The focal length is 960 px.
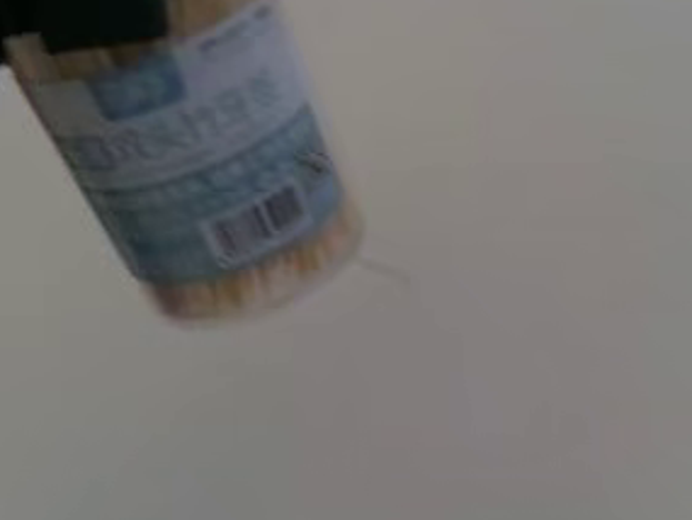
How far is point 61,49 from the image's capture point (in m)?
0.134

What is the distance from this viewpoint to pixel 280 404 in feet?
1.592

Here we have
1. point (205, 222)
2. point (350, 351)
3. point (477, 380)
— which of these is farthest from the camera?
point (350, 351)

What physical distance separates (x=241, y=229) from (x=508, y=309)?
0.892ft

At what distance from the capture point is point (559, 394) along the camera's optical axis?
15.98 inches

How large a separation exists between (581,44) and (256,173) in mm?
285

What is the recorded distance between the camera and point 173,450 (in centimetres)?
52.1

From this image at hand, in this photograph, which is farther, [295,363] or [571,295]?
[295,363]

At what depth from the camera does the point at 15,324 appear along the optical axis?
0.592m

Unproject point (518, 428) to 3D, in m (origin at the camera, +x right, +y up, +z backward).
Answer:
(0.077, -0.075, -0.415)

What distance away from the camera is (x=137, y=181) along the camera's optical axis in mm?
162

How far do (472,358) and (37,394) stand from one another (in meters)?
0.284

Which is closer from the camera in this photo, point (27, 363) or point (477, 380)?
point (477, 380)

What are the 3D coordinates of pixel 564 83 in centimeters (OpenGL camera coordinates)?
(9.4, 7.5, -41.7)

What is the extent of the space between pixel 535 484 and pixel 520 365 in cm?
5.3

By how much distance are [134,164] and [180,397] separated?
37.5 centimetres

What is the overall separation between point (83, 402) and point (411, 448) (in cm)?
21.4

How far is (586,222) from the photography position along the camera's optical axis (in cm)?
40.7

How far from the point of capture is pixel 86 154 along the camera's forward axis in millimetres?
161

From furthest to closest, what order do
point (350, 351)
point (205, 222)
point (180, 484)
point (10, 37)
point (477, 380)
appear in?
point (180, 484), point (350, 351), point (477, 380), point (205, 222), point (10, 37)

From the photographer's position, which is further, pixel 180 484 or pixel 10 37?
pixel 180 484

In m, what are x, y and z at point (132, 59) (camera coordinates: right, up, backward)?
(-0.031, 0.028, -0.147)

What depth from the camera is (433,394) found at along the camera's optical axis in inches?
17.29
